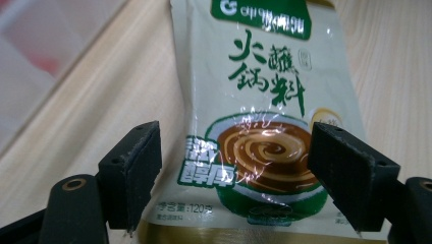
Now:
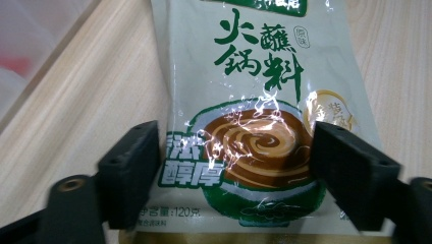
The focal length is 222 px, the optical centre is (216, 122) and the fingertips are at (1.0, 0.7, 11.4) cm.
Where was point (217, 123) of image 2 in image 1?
[230, 131]
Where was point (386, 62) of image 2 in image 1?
[377, 86]
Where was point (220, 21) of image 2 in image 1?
[234, 40]
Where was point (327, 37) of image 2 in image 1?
[327, 60]
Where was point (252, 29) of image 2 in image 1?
[261, 50]
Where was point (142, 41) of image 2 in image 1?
[161, 50]
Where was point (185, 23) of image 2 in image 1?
[205, 40]
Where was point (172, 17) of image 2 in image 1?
[193, 34]
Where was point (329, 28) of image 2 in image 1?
[329, 53]
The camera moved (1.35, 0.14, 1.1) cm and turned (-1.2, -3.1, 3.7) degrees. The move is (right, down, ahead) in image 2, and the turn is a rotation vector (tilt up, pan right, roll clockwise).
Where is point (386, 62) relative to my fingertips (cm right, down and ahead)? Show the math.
Match in image 1: (377, 86)
Lens distortion: small
Without the rotation = (377, 86) rotated by (1.2, 3.1, -3.7) degrees = (394, 68)
Disparity in x = 394 − 386 = 8 px, too small to triangulate
Depth by eye ≈ 13.6 cm
Right of the camera ≈ 10.6 cm
Down from the camera ≈ -3.7 cm
From the fingertips = (right, down, depth) − fingertips = (10.6, -3.7, 13.6) − (1.0, 0.7, 11.4) = (9.6, -4.4, 2.2) cm
If I closed now, would that point be between the fingertips? no
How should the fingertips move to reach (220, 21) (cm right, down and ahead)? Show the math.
Match in image 1: (234, 40)
Lens distortion: small
Without the rotation = (234, 40) rotated by (1.2, 3.1, -3.7) degrees = (241, 33)
Disparity in x = 241 − 220 = 21 px
Pixels from centre = 241 − 216 = 25 px
Depth = (focal length × move right − pixels from centre × move ahead) / disparity = (222 × 1.35 − 25 × 1.1) / 21 = (299.7 − 27.5) / 21 = 272.2 / 21 = 13.0 cm
Right of the camera = (x − centre x) × depth / focal length = (220 − 216) × 13.0 / 222 = 0.2 cm
Down from the camera = (y − centre y) × depth / focal length = (21 − 122) × 13.0 / 222 = -5.9 cm
From the fingertips = (right, down, depth) − fingertips = (0.2, -5.9, 13.0) − (1.0, 0.7, 11.4) = (-0.8, -6.6, 1.6) cm
If I closed now, would that point be between the fingertips? no
